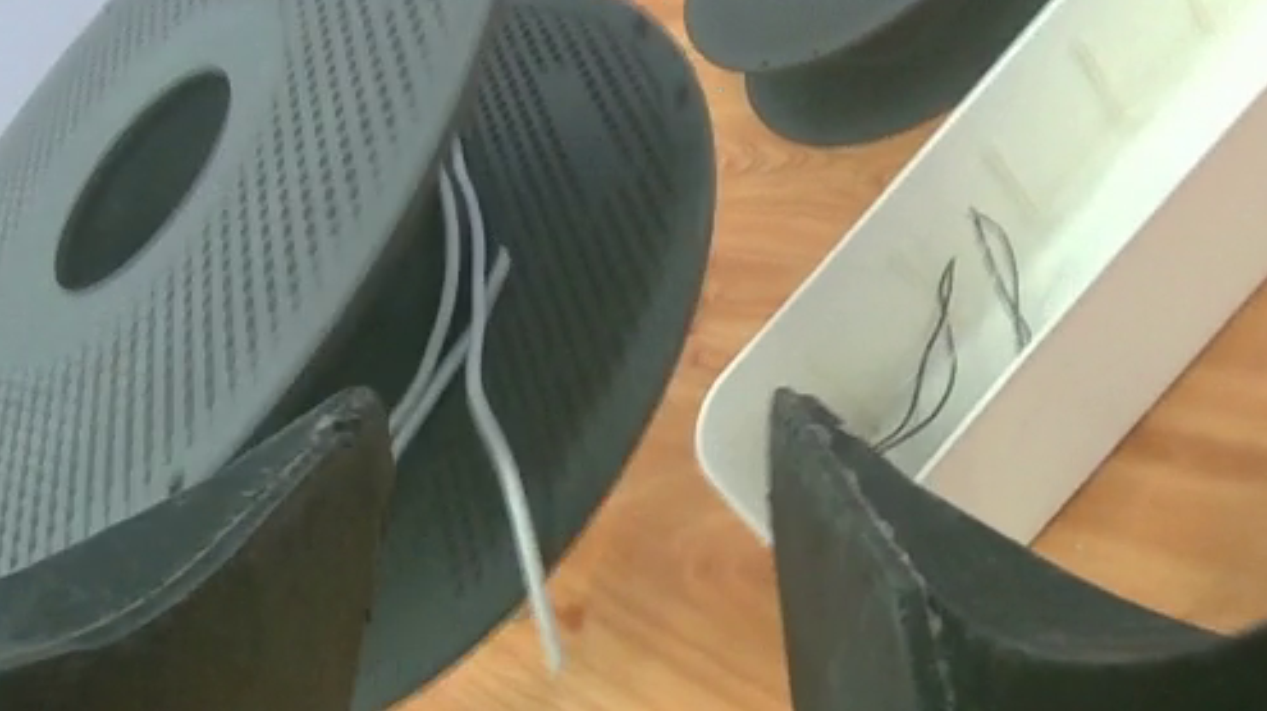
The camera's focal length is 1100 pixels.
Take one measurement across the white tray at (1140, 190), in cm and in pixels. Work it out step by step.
Physical size ≈ 12.2 cm
Edges: (999, 64), (1252, 291)
Size in the image = √((1252 − 999)² + (291 − 64)²) = 340 px
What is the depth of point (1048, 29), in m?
0.42
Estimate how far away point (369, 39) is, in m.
0.18
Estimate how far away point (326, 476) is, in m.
0.12
